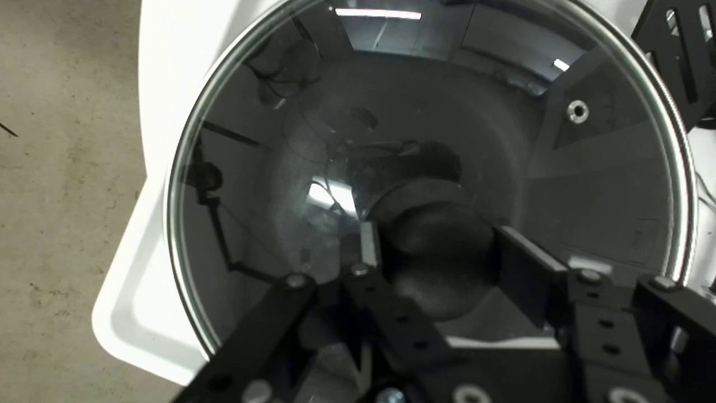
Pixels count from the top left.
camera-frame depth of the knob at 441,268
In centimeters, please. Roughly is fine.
14 cm
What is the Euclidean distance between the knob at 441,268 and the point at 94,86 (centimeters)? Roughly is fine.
110 cm
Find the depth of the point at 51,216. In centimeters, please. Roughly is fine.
102 cm
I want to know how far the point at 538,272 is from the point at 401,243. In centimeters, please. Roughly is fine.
5 cm
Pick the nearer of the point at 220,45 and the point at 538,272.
the point at 538,272
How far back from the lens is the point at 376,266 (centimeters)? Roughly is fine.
13 cm
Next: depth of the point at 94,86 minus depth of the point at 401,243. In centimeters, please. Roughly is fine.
83 cm
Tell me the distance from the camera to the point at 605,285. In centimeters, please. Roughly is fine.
12 cm
